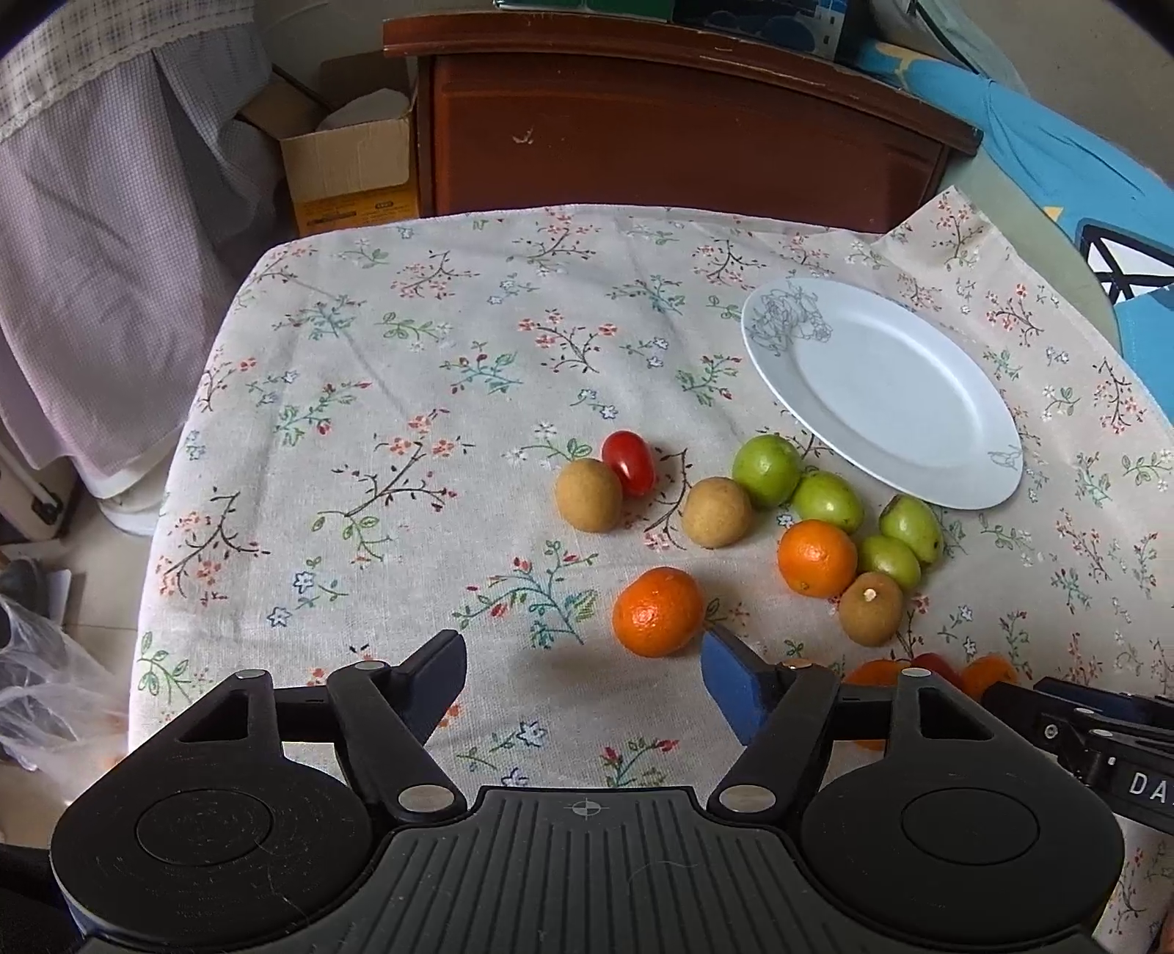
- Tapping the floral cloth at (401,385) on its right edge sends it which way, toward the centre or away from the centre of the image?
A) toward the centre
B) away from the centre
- B
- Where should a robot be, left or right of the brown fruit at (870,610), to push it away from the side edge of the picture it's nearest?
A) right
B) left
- A
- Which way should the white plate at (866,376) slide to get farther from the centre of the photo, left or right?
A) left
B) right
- B
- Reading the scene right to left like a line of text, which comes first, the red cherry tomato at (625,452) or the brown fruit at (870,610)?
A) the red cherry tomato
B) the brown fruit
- B
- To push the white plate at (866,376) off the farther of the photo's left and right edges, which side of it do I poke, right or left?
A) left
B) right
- B
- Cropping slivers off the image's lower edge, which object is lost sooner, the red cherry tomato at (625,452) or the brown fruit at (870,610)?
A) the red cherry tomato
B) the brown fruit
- B
